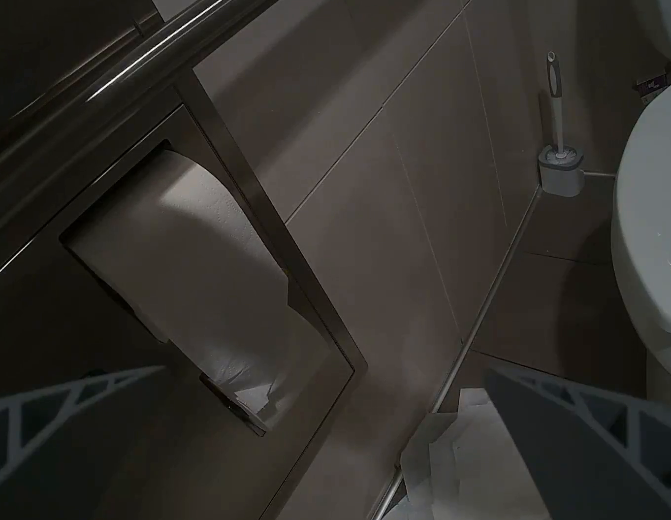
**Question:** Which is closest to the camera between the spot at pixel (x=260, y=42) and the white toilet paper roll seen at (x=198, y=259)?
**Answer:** white toilet paper roll seen at (x=198, y=259)

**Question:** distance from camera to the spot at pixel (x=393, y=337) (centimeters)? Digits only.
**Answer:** 80.6

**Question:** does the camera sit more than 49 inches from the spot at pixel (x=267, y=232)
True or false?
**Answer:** false

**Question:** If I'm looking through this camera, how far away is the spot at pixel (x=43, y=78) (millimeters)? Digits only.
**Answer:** 320

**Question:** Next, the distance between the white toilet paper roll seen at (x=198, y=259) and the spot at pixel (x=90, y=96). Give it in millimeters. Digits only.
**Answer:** 154

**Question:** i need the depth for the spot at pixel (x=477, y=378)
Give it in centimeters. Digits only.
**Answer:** 101.1

